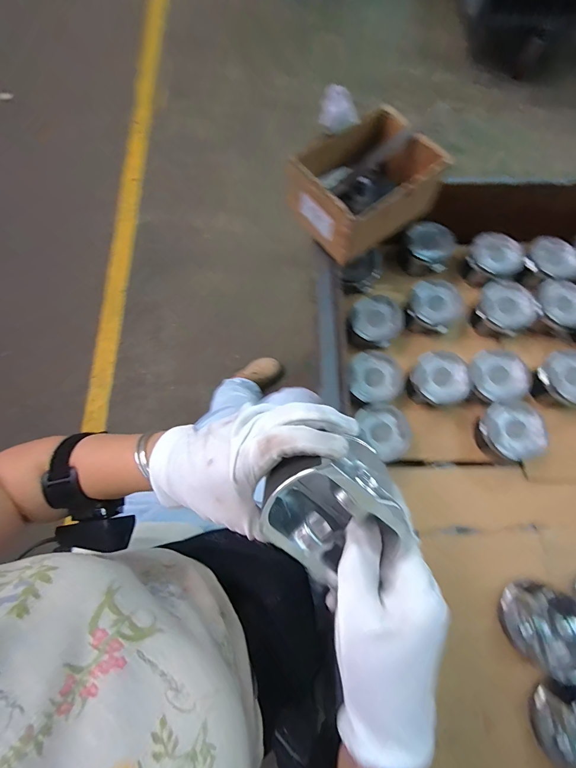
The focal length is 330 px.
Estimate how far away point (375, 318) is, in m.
0.583
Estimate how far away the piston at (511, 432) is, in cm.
55.4
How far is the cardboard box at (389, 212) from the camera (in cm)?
51.0
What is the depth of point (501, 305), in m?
0.585
